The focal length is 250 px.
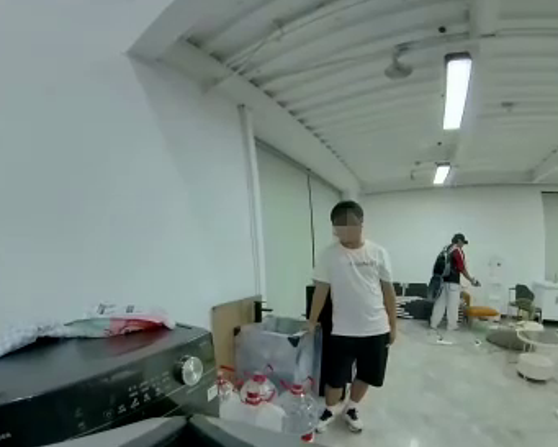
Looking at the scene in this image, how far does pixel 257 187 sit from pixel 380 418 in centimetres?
216.6

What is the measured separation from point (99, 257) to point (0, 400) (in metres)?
0.916

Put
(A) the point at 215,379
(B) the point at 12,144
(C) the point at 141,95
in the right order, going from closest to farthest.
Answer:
(A) the point at 215,379 < (B) the point at 12,144 < (C) the point at 141,95

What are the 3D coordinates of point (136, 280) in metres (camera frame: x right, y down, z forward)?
(-0.707, 0.267, 1.087)

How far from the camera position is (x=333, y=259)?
5.900 ft

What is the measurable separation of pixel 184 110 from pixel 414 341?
4.170 meters

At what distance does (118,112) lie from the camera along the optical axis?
3.824 feet

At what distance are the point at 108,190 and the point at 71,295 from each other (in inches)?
21.50

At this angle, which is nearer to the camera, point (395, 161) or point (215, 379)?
point (215, 379)

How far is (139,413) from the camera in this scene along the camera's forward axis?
306mm

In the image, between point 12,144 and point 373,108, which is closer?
point 12,144

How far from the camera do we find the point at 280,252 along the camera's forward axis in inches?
113.94

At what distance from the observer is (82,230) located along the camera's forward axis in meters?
0.886

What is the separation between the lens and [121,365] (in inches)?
12.17

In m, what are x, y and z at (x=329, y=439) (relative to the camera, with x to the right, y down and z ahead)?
(0.486, 1.456, 1.407)

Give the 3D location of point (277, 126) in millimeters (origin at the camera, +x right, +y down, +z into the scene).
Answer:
(16, -1055, 2853)

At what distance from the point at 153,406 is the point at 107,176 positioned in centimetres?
111.0

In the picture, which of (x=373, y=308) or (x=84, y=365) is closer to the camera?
(x=84, y=365)

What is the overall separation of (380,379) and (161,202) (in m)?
1.860

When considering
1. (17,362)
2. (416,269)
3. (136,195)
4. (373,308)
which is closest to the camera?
(17,362)

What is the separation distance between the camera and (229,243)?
1829 mm

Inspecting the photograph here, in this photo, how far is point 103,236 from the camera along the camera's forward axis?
0.974 meters

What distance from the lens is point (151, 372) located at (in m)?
0.354
